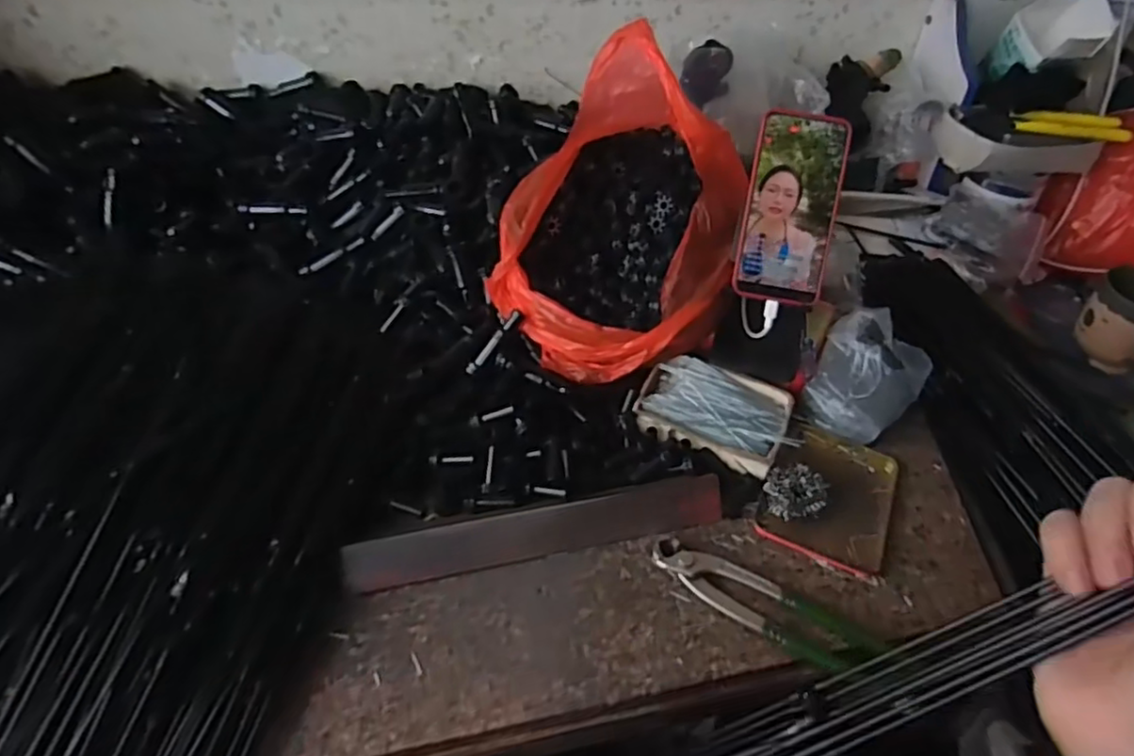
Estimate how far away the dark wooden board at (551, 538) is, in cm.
50.2
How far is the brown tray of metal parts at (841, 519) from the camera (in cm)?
55.0
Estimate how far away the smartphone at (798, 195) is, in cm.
56.9
